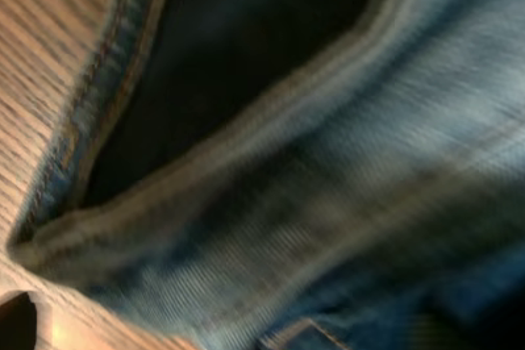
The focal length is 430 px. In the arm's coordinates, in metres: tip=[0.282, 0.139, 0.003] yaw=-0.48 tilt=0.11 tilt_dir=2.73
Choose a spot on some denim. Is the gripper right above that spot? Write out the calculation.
Denim: at (348, 153)
Spot straight below the gripper: (229, 279)
Gap right in the picture ≈ 0.024 m
Gap up in the picture ≈ 0.036 m
Picture right, in the arm's axes = (cos(yaw), sin(yaw)) = (cos(-0.48), sin(-0.48)) = (0.887, -0.462)
Picture up, in the arm's axes = (-sin(yaw), cos(yaw)) = (0.462, 0.887)
Move = gap right × picture right + gap up × picture up = 0.024 × (0.887, -0.462) + 0.036 × (0.462, 0.887) = (0.038, 0.021) m
New position = tip + move = (0.282, 0.139) + (0.038, 0.021) = (0.320, 0.160) m
Distance to move = √(0.038² + 0.021²) = 0.043 m
Lined up (within 0.02 m)? 0.043 ≥ 0.02, so no
